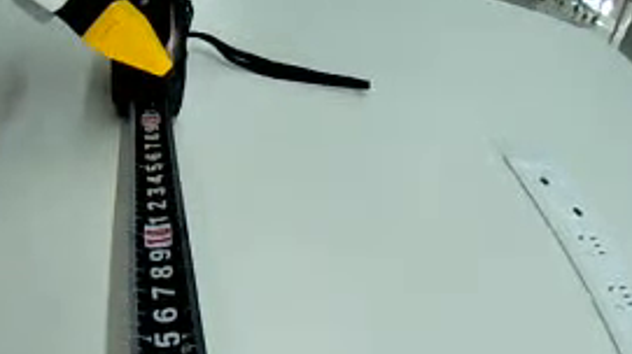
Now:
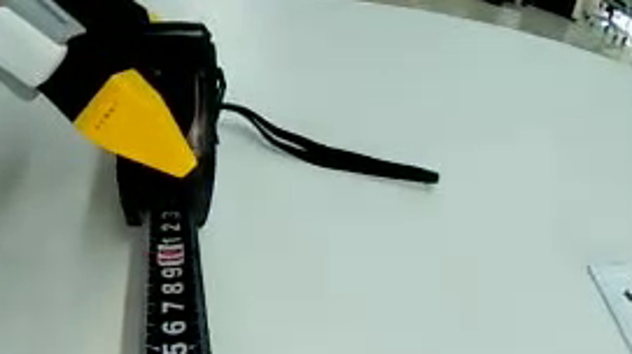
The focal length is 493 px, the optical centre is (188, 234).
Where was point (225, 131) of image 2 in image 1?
[192, 51]
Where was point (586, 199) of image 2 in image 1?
[512, 116]
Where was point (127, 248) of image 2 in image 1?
[116, 134]
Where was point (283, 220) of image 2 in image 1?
[240, 114]
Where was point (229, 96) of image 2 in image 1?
[195, 25]
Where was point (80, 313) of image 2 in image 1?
[78, 174]
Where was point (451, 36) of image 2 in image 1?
out of view
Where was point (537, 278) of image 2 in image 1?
[459, 164]
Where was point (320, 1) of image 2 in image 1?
out of view
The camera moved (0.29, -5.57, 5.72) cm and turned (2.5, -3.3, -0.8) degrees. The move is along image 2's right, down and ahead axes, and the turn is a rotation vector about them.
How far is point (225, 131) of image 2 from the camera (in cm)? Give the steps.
Same point in image 1: (192, 51)
Lens distortion: too large to triangulate
Depth by eye ~ 30.9 cm
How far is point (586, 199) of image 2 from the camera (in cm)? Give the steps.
Same point in image 1: (512, 116)
Lens distortion: too large to triangulate
Depth by eye ~ 27.7 cm
